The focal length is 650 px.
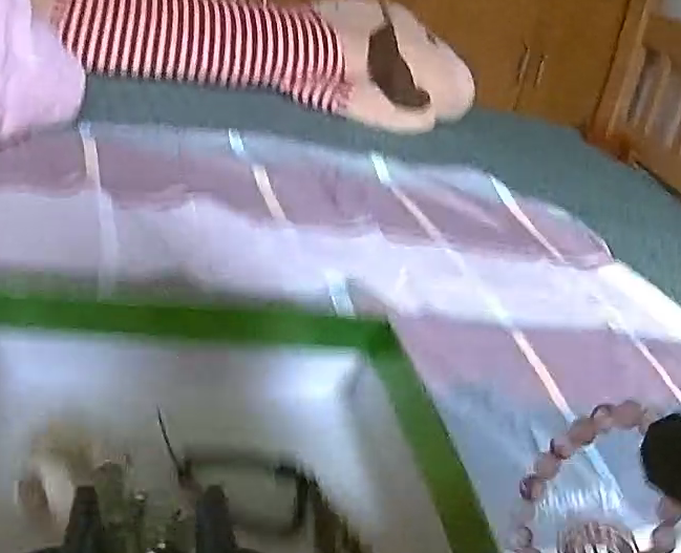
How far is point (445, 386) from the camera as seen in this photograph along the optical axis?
514 mm

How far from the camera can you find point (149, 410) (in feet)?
1.297

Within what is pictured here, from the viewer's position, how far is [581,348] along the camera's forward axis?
0.654 m

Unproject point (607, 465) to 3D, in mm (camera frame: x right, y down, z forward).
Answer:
(235, 147, 501)

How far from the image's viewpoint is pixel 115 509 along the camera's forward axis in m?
0.116

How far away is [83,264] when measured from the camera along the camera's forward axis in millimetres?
513

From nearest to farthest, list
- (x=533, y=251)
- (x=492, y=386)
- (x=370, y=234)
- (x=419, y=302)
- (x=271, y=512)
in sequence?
1. (x=271, y=512)
2. (x=492, y=386)
3. (x=419, y=302)
4. (x=370, y=234)
5. (x=533, y=251)

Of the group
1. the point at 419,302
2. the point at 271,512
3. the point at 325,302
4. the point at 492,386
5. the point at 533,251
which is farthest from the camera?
the point at 533,251

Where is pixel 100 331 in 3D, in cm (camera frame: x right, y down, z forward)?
(-14.8, 3.3, 38.1)

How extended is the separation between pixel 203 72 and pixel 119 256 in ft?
2.042

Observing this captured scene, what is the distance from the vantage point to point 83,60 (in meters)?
0.963

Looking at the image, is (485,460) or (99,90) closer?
(485,460)

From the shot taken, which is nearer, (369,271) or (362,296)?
(362,296)

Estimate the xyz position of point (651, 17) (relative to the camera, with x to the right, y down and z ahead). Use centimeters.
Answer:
(91.8, -71.4, 156.2)

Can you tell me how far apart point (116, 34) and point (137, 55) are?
0.167ft

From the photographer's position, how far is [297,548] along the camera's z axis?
339 millimetres

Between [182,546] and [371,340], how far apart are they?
337 mm

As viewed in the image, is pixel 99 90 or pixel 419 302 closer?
pixel 419 302

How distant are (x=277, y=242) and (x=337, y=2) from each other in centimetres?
76.5

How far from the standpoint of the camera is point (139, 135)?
0.783 metres

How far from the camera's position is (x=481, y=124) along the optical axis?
4.531 ft

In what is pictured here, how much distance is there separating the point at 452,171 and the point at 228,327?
2.023 ft

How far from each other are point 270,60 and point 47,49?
468 mm
